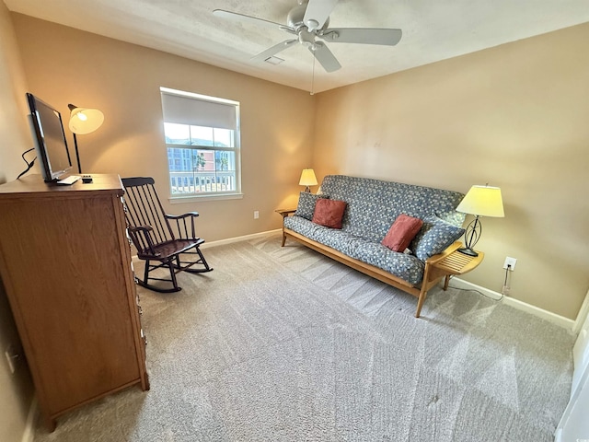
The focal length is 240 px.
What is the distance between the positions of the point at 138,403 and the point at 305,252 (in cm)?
235

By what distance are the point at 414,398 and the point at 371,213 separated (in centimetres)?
199

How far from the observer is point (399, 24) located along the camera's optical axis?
1846 millimetres

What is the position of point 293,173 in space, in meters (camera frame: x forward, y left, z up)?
(4.01, 0.02, 0.80)

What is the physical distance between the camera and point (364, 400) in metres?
1.33

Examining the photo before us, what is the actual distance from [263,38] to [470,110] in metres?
2.13

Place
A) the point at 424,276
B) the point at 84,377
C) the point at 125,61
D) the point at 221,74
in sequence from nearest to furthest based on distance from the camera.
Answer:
the point at 84,377
the point at 424,276
the point at 125,61
the point at 221,74

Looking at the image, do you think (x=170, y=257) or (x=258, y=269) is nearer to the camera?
(x=170, y=257)

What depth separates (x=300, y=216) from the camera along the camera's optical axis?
3389mm

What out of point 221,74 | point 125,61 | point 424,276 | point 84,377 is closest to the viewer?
point 84,377

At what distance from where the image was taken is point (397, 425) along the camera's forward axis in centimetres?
121

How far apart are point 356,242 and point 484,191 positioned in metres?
1.21

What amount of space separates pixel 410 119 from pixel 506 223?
1499mm

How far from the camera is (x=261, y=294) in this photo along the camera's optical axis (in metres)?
2.30

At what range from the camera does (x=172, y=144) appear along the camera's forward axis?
288 centimetres

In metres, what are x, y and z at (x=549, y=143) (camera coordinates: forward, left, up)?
(1.99, -2.15, 0.65)

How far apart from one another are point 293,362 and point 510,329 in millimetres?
1869

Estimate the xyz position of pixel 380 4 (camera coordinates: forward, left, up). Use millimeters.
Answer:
(1626, -591, 1488)

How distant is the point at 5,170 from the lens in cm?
130

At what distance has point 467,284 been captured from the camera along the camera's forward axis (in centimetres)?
256

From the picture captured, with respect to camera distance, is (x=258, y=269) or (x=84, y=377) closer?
(x=84, y=377)

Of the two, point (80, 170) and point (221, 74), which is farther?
point (221, 74)

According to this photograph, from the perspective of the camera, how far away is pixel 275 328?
73.4 inches
